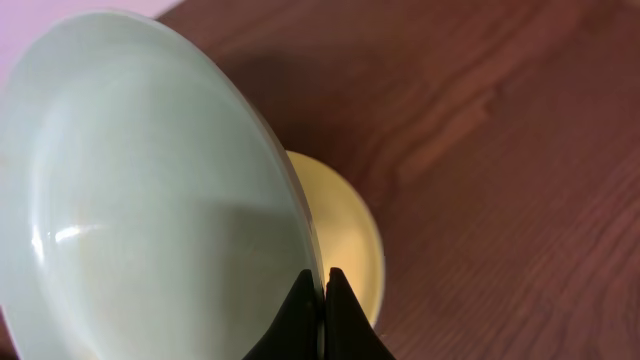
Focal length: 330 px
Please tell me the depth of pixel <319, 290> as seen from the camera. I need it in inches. It's about 3.1 in away.
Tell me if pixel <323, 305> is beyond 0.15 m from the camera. no
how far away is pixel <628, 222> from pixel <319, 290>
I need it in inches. Approximately 10.4 in.
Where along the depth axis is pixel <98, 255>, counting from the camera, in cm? The depth is 14.6 cm.
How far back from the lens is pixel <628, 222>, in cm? Somewhere near 22.7 cm.
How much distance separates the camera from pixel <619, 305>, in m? Looks like 0.211 m.
